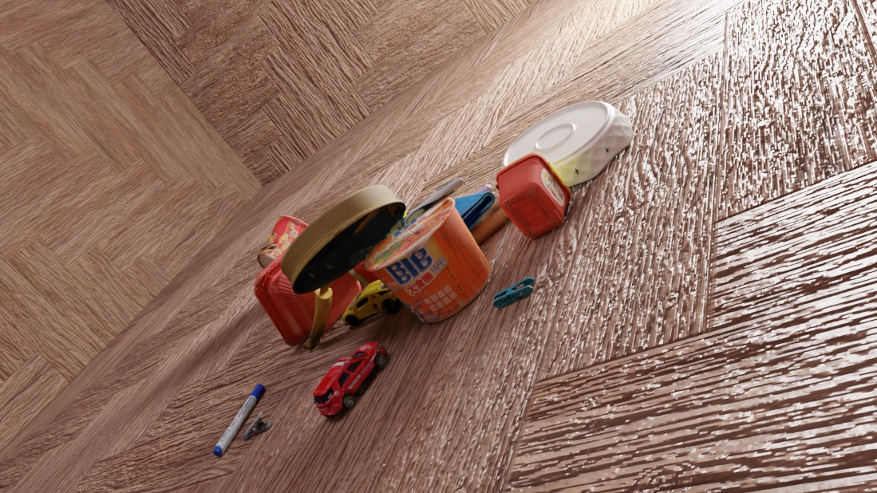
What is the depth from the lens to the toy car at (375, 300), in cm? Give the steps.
Opposite edges: (346, 325), (385, 285)
Real size across the line of sight ≈ 8.6 cm
Apparent size = √((385 - 346)² + (325 - 285)²) = 56 px
Focal length ≈ 730 px
Depth = focal length · real size / apparent size = 730 · 8.6 / 56 = 112.1 cm
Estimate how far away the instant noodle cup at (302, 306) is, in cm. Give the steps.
Opposite edges: (277, 330), (357, 279)
Real size across the line of sight ≈ 16.0 cm
Apparent size = √((357 - 277)² + (330 - 279)²) = 95 px
Depth = focal length · real size / apparent size = 730 · 16.0 / 95 = 122.9 cm
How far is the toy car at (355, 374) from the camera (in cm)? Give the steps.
Opposite edges: (378, 342), (321, 414)
Real size across the line of sight ≈ 11.9 cm
Apparent size = √((378 - 321)² + (414 - 342)²) = 92 px
Depth = focal length · real size / apparent size = 730 · 11.9 / 92 = 94.4 cm
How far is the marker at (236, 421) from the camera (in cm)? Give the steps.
Opposite edges: (263, 385), (215, 455)
Real size across the line of sight ≈ 13.3 cm
Apparent size = √((263 - 215)² + (455 - 385)²) = 85 px
Depth = focal length · real size / apparent size = 730 · 13.3 / 85 = 114.2 cm
